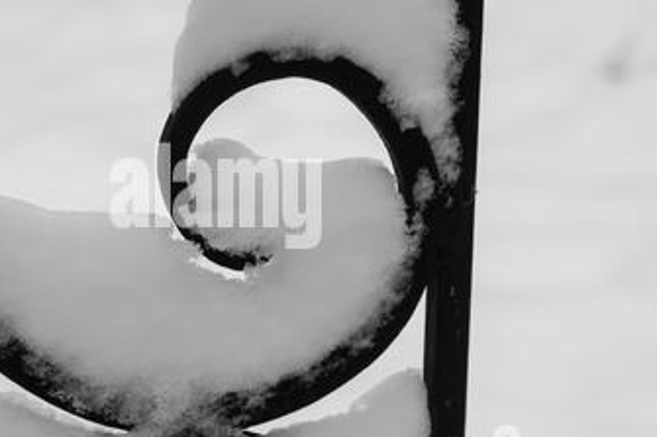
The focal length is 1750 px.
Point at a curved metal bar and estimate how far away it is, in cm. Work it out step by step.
Location: (406, 179)
Edges: (277, 53), (348, 379)
Size in the image = sqrt((348 - 277)^2 + (379 - 53)^2) = 334 px
Real size: about 9.8 cm
Depth = focal length * real size / size in the image = 1750 * 9.8 / 334 = 51.3 cm
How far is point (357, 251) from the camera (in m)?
0.522
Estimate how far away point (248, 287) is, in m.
0.520
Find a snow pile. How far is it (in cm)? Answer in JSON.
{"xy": [169, 292], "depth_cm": 51.5}
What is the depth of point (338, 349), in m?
0.517
